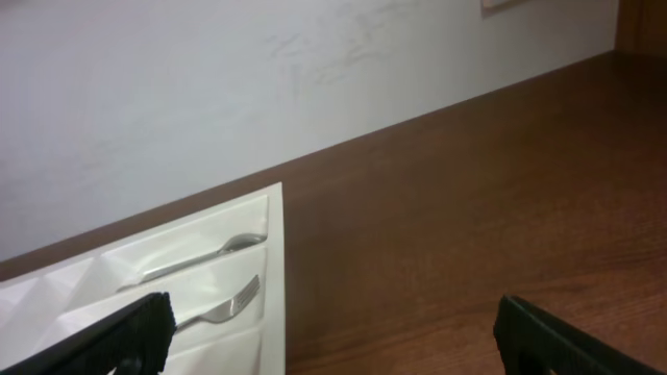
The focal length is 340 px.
fingertip plane to the fork near column 232, row 306:
7.5 inches.
left/right shift for the fork near column 232, row 306:
4.0 inches to the left.
